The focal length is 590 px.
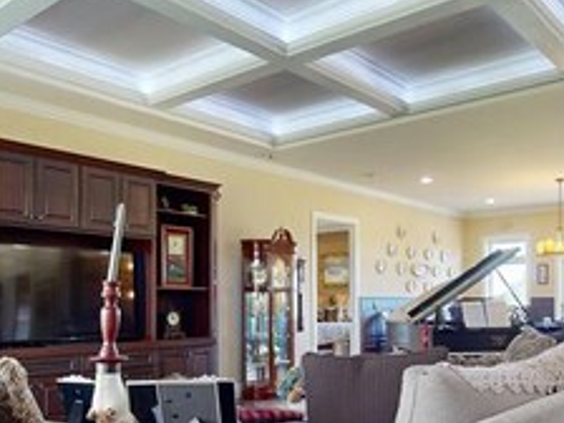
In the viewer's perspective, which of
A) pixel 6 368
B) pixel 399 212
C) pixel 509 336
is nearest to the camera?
pixel 6 368

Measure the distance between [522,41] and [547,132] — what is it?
5.85 ft

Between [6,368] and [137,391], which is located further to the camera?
[6,368]

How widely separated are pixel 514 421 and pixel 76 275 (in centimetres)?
444

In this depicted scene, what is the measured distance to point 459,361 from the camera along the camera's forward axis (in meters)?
2.94

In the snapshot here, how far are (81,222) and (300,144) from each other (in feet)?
8.00

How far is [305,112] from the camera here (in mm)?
6119

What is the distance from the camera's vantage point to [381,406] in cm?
201

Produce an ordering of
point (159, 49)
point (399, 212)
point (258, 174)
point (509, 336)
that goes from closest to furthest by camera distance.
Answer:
1. point (159, 49)
2. point (509, 336)
3. point (258, 174)
4. point (399, 212)

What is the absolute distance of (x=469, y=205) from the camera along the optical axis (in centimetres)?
1014

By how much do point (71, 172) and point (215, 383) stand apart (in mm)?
3913

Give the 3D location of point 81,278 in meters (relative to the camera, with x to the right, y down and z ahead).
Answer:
(-1.70, 0.63, 5.40)

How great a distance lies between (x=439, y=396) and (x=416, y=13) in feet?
8.46

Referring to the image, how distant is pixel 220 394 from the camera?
1.67 metres

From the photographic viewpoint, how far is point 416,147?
653 cm

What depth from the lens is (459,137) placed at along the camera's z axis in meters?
6.07

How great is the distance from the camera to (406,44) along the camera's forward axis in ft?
14.8

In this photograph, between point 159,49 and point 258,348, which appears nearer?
point 159,49

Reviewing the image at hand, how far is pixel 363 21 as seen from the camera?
152 inches

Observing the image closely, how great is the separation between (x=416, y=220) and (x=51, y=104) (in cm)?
621

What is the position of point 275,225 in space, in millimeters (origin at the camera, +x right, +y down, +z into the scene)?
(-19, 227, 7427)

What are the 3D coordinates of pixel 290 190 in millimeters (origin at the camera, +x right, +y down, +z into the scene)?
(175, -211, 7696)
